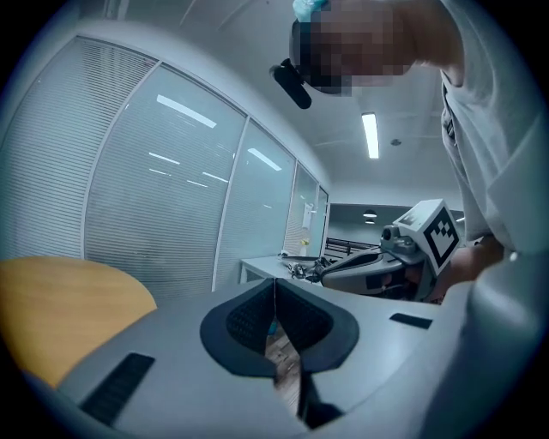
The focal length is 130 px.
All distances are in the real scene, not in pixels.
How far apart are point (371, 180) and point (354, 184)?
1.592 ft

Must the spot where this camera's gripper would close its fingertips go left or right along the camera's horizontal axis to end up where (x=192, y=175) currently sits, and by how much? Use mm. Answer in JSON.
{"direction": "left", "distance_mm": 685}

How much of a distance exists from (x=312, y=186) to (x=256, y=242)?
1.822 metres

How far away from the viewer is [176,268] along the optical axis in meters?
0.883

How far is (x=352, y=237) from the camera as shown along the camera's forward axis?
6629 mm

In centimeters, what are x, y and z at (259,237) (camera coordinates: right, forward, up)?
(-19.5, 160.0, -24.1)

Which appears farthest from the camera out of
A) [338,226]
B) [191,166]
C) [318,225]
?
[338,226]

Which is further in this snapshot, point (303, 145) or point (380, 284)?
point (303, 145)

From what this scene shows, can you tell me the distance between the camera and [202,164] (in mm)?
988

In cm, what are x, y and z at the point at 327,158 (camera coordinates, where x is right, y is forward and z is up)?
(146.4, 331.7, 170.4)

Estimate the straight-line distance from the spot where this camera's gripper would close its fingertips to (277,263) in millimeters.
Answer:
1429

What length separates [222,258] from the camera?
1226mm

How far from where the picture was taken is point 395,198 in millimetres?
2731

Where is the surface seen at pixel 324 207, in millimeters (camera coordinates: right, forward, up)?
(1388, 3499, 302)

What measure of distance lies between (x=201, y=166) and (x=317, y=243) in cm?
312.4

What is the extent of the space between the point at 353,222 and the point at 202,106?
7.831 metres

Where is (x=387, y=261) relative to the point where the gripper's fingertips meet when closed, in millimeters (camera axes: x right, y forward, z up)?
(131, 17, 0)

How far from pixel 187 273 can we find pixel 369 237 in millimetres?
7878

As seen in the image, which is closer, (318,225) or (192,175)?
(192,175)

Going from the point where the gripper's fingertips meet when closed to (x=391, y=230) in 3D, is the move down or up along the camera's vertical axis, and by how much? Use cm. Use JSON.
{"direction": "up", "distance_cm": 3.6}

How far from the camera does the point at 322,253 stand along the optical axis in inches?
139.51

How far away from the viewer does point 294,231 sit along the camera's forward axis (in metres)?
2.237

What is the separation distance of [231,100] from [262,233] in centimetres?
157.7

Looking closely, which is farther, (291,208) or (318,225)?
(318,225)

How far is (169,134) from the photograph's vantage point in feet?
2.384

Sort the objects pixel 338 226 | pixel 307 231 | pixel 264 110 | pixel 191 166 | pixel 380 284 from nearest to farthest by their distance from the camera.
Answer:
pixel 380 284 < pixel 191 166 < pixel 264 110 < pixel 307 231 < pixel 338 226

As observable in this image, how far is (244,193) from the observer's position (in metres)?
1.359
